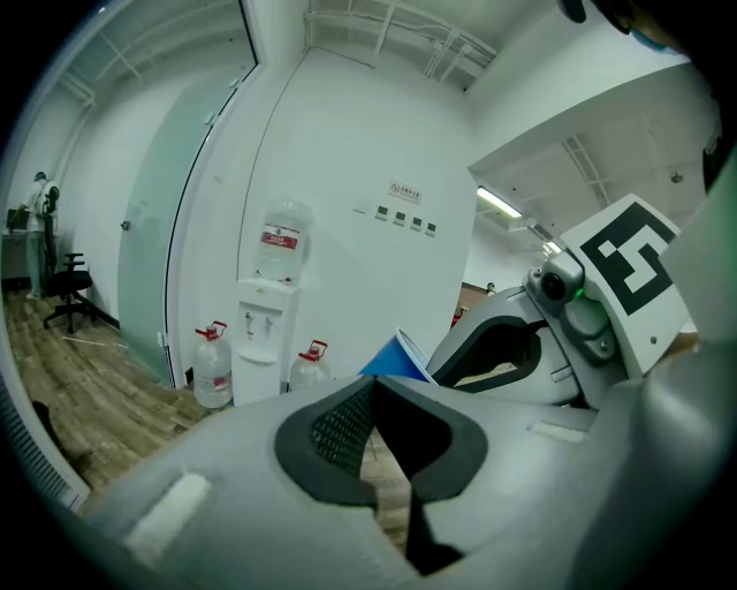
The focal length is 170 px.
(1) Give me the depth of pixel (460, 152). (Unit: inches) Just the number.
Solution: 45.4
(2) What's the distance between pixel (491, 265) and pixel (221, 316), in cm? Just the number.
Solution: 485.1
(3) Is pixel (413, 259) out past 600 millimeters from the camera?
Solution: Yes
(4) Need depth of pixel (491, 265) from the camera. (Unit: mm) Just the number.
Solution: 3692
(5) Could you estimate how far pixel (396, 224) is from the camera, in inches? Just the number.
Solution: 44.6
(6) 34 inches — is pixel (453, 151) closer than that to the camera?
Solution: No
